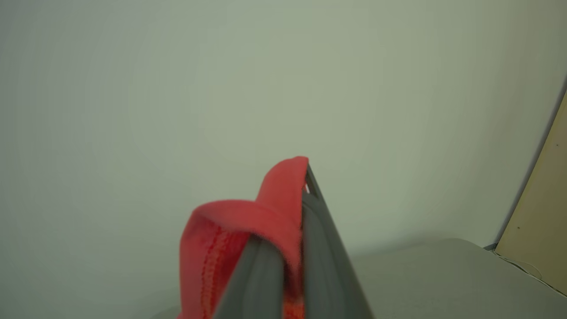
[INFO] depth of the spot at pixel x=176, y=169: 411 mm
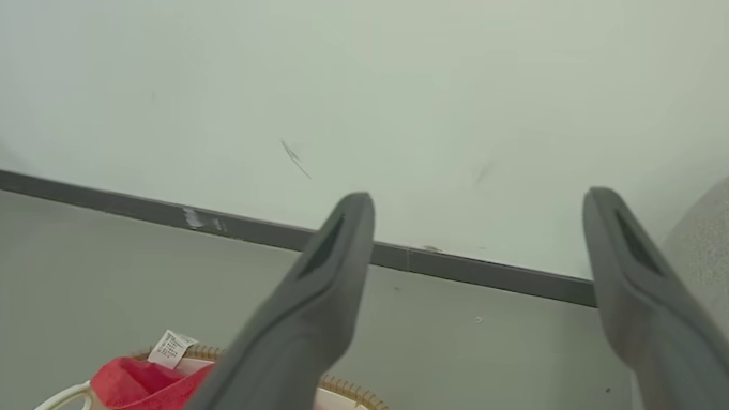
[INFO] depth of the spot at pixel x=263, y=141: 722 mm
